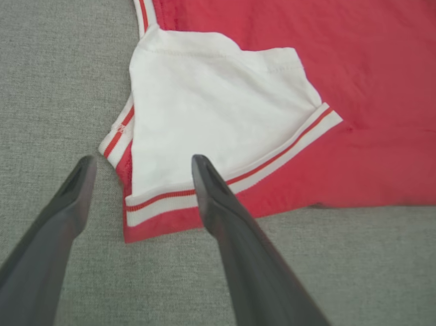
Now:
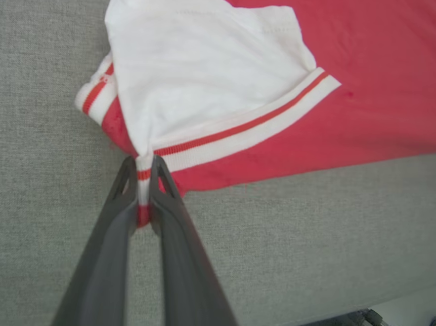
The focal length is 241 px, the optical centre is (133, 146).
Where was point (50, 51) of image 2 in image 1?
[92, 136]
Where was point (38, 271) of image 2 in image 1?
out of view
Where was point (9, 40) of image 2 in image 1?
[56, 125]
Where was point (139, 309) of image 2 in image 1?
out of view
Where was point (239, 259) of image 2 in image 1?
out of view
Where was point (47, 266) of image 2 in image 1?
out of view
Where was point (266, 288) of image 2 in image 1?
out of view
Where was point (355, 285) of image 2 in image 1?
out of view
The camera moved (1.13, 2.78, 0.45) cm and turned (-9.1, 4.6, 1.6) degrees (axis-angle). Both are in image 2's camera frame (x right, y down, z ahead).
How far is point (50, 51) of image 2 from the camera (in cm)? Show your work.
In image 1: (92, 136)
Lens distortion: small
Corrected for the turn = (92, 136) rotated by (9.1, -4.6, -1.6) degrees = (70, 98)
Disparity in y = 98 - 51 = 47 px
Pixels from centre = 98 - 146 = -48 px
Depth = (focal length · move down - pixels from centre · move ahead) / disparity = (241 · 2.78 - (-48) · 0.45) / 47 = (669.98 - (-21.6)) / 47 = 691.58 / 47 = 14.7 cm
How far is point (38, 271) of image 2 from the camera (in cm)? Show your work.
In image 1: out of view, so can't triangulate
Depth by eye ≈ 13.3 cm
